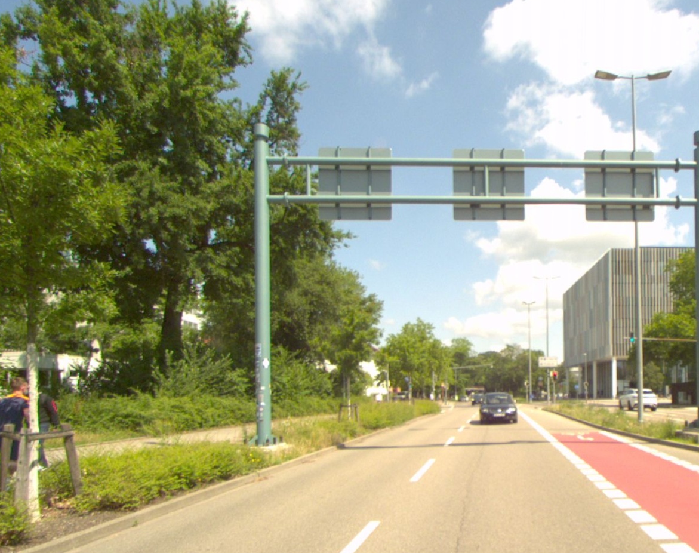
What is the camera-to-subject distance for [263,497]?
913 centimetres

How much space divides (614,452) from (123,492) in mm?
10052

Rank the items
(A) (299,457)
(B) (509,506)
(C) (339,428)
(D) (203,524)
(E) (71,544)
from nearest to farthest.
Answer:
(E) (71,544) < (B) (509,506) < (D) (203,524) < (A) (299,457) < (C) (339,428)

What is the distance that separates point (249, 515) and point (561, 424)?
17384 mm

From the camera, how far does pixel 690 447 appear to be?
10.4 m

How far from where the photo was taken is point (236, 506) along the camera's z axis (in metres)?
8.59

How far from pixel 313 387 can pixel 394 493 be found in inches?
1082

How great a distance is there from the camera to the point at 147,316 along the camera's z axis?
30.2 m

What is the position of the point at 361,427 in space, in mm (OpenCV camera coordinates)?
(458, 5639, 20425)

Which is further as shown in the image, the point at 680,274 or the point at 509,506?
the point at 680,274

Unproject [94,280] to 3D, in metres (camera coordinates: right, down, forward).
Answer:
(-3.08, 0.17, 8.03)

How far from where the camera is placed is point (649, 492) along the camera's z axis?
6.91m

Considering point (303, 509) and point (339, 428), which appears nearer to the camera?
point (303, 509)

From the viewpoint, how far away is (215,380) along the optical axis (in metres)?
24.6

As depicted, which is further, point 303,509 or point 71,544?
point 303,509

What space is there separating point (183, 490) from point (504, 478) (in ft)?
17.4

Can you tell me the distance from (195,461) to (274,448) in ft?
12.5

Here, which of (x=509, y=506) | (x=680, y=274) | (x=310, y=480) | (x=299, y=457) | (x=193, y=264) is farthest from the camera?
(x=680, y=274)

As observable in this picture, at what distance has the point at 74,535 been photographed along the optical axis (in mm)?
6832

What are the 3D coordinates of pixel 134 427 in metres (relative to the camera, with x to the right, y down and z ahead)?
(-6.61, 4.92, 18.88)

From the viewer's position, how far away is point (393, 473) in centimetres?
1066

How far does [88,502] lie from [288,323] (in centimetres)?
2962

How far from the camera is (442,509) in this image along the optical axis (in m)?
7.13
